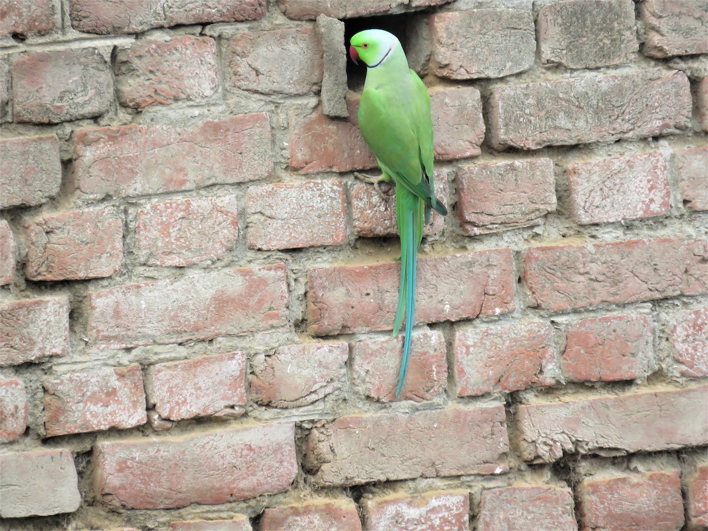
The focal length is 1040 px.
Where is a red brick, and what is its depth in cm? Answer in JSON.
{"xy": [433, 292], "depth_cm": 113.5}
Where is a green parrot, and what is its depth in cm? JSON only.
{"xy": [400, 154], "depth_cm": 110.8}
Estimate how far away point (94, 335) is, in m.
1.109
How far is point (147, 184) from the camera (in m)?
1.122
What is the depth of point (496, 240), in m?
1.152
